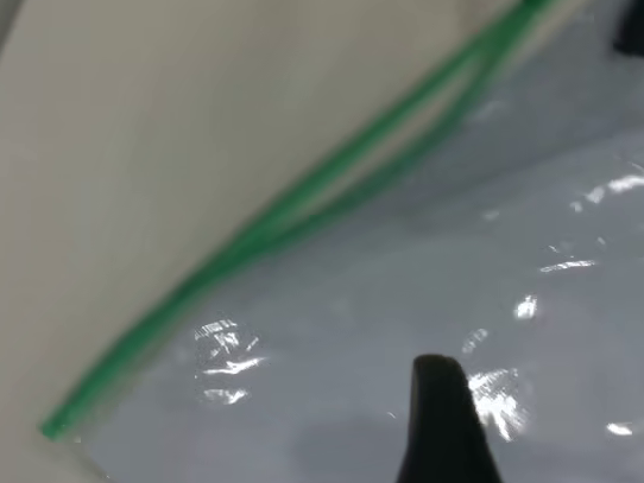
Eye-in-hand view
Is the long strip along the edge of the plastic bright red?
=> No, it's green.
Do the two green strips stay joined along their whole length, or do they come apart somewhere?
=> They come apart towards the upper right.
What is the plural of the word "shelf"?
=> The plural of "shelf" is "shelves".
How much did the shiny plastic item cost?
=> The photo can't tell me what it cost.
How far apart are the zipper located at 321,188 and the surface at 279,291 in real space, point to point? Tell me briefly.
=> About 2.2 inches apart.
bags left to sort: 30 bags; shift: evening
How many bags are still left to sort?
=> 30 bags.
